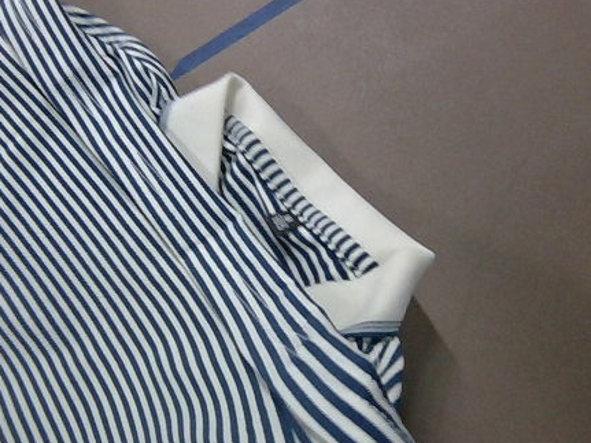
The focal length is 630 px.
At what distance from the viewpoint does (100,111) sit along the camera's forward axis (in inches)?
13.36

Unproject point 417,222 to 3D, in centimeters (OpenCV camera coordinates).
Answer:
(6.2, 0.1, 32.1)

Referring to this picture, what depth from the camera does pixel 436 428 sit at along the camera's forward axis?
291 millimetres

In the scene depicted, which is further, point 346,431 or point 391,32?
point 391,32

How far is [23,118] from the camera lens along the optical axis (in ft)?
1.150

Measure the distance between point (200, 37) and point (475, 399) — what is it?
245 millimetres

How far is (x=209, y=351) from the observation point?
0.305 m

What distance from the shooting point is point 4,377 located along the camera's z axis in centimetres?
33.7

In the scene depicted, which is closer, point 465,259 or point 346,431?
point 346,431

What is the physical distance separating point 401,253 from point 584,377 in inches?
3.96

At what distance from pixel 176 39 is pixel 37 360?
19.4 cm

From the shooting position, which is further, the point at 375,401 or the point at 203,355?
the point at 203,355

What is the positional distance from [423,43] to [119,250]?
19.6cm

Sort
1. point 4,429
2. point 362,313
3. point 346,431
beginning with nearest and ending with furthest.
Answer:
1. point 346,431
2. point 362,313
3. point 4,429

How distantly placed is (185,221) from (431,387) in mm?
144

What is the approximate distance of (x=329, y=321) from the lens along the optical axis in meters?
0.295

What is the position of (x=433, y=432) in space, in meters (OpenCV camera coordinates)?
(0.064, 0.098, 0.291)

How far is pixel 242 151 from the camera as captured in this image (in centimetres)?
33.1

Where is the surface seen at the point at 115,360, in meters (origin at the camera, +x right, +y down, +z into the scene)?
(-0.092, 0.071, 0.323)

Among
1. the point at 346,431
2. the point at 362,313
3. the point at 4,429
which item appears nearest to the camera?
the point at 346,431

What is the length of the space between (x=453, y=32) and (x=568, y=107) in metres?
0.073

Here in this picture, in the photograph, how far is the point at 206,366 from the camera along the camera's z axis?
30.4cm

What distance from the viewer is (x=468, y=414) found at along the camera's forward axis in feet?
0.953
